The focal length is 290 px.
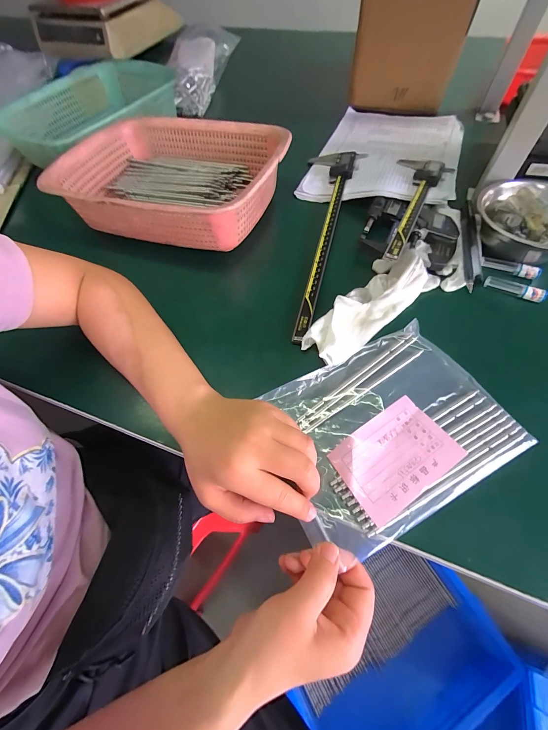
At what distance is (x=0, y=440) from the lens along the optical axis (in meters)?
0.218

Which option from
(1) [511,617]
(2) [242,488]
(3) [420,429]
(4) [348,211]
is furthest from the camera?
(1) [511,617]

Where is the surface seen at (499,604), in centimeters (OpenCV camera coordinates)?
(60.0, 63.6, 78.1)

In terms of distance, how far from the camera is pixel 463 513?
0.271 metres

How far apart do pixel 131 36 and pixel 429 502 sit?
108.6 cm

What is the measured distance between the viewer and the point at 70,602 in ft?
0.946

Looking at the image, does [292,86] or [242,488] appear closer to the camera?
[242,488]

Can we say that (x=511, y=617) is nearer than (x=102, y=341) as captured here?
No

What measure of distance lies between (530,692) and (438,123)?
99.5 cm

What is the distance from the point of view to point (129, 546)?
0.307 meters

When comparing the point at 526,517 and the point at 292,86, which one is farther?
the point at 292,86

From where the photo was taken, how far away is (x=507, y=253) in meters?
0.343

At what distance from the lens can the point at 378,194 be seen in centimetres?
40.9

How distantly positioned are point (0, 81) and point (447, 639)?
5.208ft

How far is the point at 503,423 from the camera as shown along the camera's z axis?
25.3cm

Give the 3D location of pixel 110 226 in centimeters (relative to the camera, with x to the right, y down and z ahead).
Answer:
(-21.7, -18.4, 39.0)

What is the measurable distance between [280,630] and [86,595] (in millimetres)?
226

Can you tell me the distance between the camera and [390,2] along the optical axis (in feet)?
1.529

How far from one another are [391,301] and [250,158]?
1.011 ft

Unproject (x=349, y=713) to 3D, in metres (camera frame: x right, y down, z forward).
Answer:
(0.157, 0.724, 0.610)

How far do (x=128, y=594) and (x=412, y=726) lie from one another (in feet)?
2.177

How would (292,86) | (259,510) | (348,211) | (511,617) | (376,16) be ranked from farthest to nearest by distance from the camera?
(292,86) > (511,617) > (376,16) > (348,211) > (259,510)

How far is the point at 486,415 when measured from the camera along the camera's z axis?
25.8 centimetres
